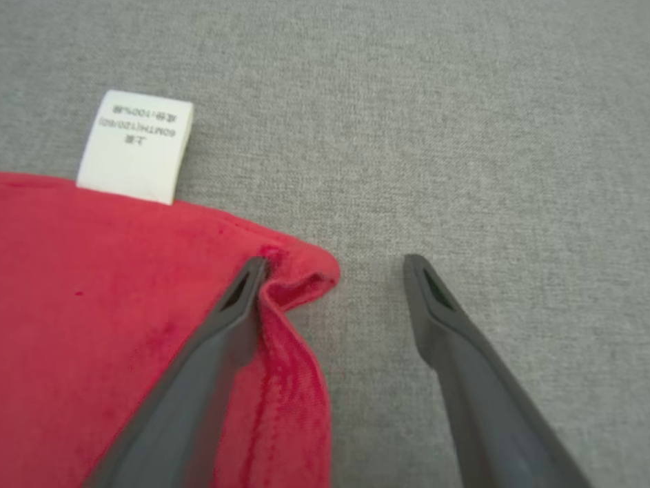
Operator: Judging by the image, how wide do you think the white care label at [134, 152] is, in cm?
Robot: About 2.8 cm across.
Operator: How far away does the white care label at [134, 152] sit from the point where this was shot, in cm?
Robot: 9.9 cm from the camera.
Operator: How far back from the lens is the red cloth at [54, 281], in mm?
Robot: 91 mm from the camera.
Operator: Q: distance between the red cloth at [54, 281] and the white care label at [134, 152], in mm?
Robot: Somewhere around 42 mm.
